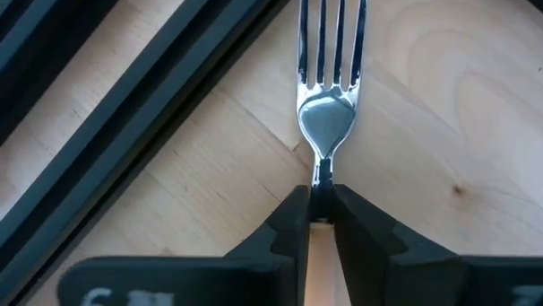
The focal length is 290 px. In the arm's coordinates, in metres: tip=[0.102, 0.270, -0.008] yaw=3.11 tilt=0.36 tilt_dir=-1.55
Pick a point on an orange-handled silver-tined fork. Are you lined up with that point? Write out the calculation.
Orange-handled silver-tined fork: pixel (327, 119)
Where the gripper would land: (315, 195)
Error right in the image ≈ 0.004 m
Error up in the image ≈ 0.029 m
Image right, in the arm's axes = (cos(yaw), sin(yaw)) = (cos(3.11), sin(3.11)) = (-1.000, 0.032)
Image up, in the arm's axes = (-sin(yaw), cos(yaw)) = (-0.032, -1.000)
Move = error right * image right + error up * image up = 0.004 * (-1.000, 0.032) + 0.029 * (-0.032, -1.000) = (-0.005, -0.029) m
Goal = tip + move = (0.102, 0.270) + (-0.005, -0.029) = (0.097, 0.241) m
Length of the move = sqrt((-0.005)^2 + (-0.029)^2) = 0.029 m
Lined up (within 0.02 m)? 0.029 >= 0.02, so no
